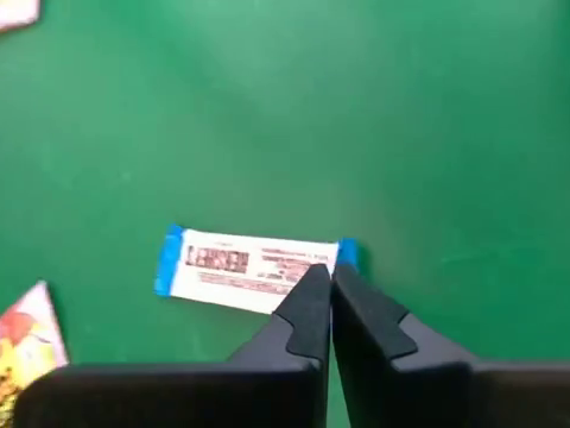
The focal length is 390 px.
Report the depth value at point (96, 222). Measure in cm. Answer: Roughly 20.4 cm.
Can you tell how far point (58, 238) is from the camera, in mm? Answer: 214 mm, roughly.
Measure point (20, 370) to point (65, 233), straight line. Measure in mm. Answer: About 70 mm apart.
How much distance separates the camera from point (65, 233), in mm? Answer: Approximately 212 mm.
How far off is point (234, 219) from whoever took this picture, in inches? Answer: Roughly 6.7 in.
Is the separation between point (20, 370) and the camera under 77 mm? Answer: No
